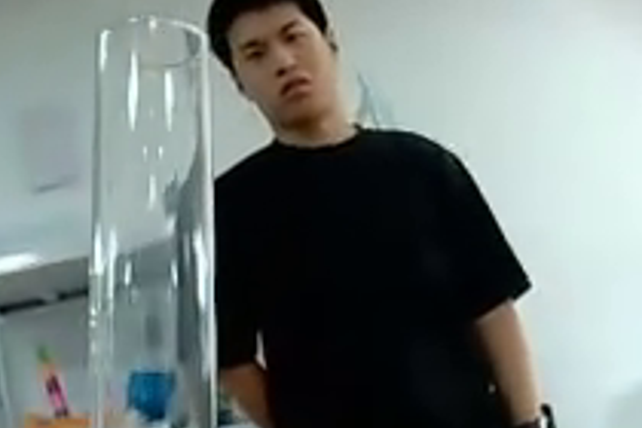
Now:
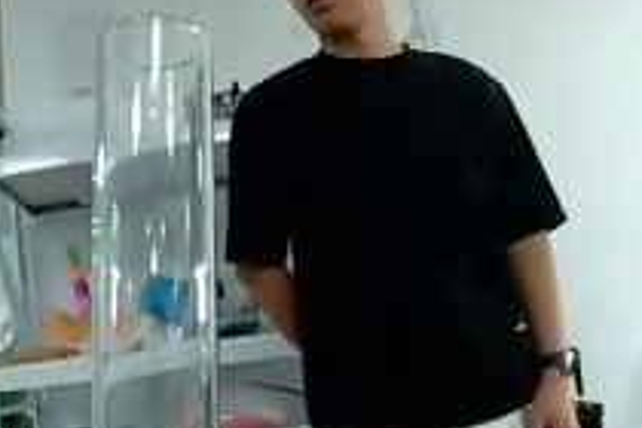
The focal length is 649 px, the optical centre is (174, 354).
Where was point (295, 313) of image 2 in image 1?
[268, 405]
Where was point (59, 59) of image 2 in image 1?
[18, 155]
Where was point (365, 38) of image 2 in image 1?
[326, 125]
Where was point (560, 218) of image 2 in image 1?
[525, 286]
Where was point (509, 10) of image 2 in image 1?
[457, 72]
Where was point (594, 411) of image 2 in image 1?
out of view
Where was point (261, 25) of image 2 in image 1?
[214, 110]
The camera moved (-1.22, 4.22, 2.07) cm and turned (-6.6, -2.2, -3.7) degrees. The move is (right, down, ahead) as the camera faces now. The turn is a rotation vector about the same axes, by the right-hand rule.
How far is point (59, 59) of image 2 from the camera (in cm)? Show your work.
Same point in image 1: (18, 155)
Lens distortion: too large to triangulate
Estimated depth ~ 186.0 cm
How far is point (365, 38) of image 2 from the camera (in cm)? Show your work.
Same point in image 1: (326, 125)
Lens distortion: too large to triangulate
Estimated depth ~ 84.7 cm
